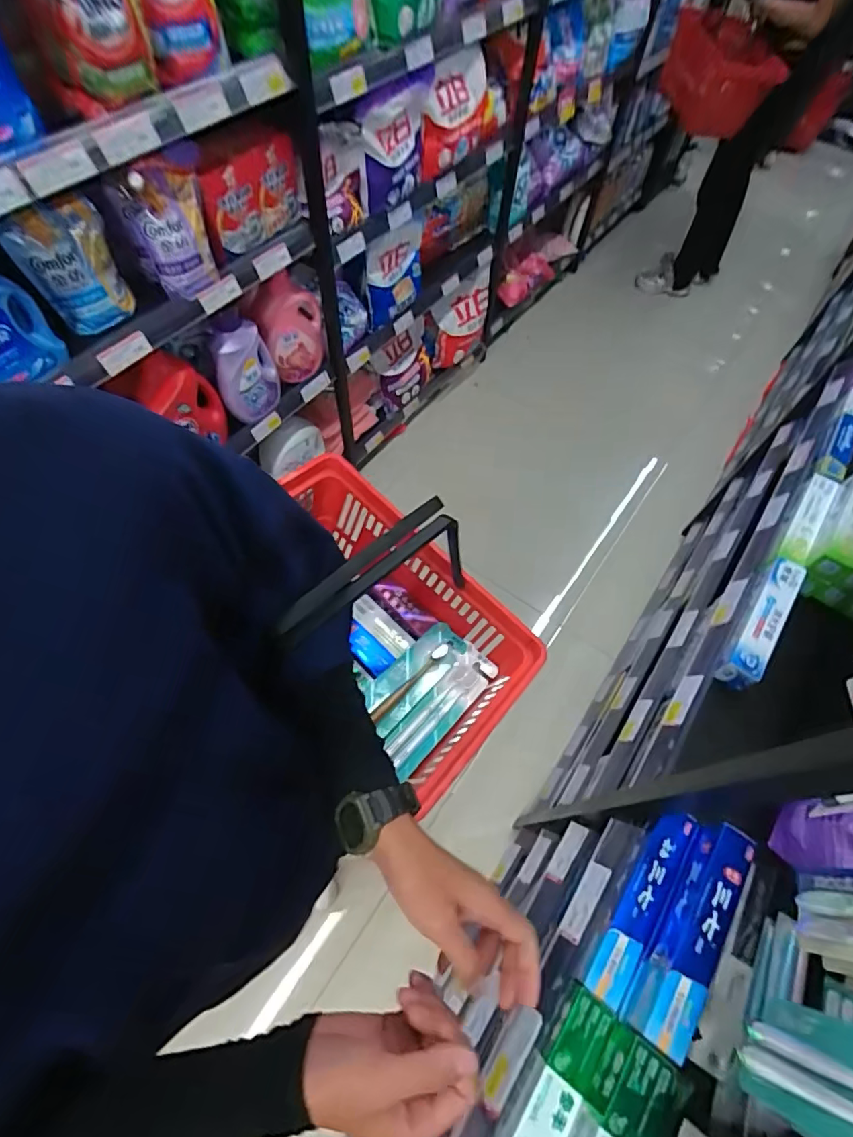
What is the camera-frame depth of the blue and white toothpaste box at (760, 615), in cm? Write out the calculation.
Edges: (795, 563), (733, 686)
Actual span across the line of sight ≈ 21.5 cm
Span in pixels = √((795 - 733)² + (686 - 563)²) = 138 px
Focal length ≈ 510 px
Depth = focal length × actual span / span in pixels = 510 × 21.5 / 138 = 79.5 cm
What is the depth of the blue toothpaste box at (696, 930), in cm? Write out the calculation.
Edges: (737, 829), (649, 1042)
Actual span across the line of sight ≈ 25.1 cm
Span in pixels = √((737 - 649)² + (1042 - 829)²) = 230 px
Depth = focal length × actual span / span in pixels = 510 × 25.1 / 230 = 55.7 cm
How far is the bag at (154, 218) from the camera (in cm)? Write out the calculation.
Edges: (139, 162), (202, 291)
Actual span across the line of sight ≈ 25.7 cm
Span in pixels = √((202 - 139)² + (291 - 162)²) = 144 px
Depth = focal length × actual span / span in pixels = 510 × 25.7 / 144 = 91.0 cm
